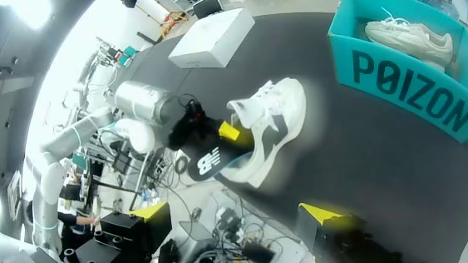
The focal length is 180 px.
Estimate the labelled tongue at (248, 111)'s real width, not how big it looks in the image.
Roughly 5.2 cm

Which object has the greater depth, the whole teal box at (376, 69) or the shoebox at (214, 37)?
The shoebox

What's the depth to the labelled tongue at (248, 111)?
Roughly 33.3 cm

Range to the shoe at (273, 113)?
Roughly 36.2 cm

